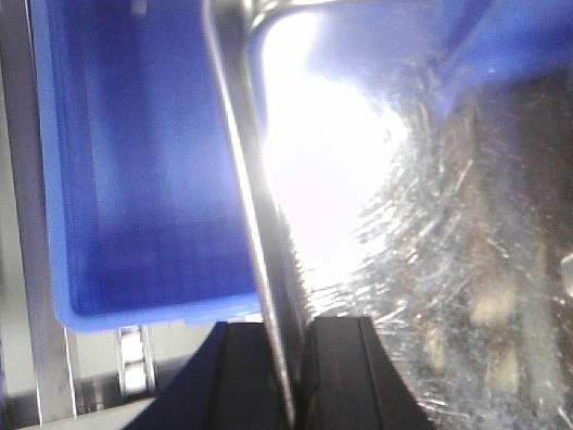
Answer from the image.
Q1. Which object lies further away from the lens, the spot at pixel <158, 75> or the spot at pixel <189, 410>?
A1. spot at pixel <158, 75>

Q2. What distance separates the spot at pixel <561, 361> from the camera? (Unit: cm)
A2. 17.5

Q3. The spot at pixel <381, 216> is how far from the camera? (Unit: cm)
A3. 16.8

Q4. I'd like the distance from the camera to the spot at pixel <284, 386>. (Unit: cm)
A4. 9.9

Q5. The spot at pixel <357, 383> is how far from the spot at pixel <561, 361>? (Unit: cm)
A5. 11.6

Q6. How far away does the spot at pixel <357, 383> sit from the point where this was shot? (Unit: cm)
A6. 8.9

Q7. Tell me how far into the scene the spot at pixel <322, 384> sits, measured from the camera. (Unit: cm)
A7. 8.9

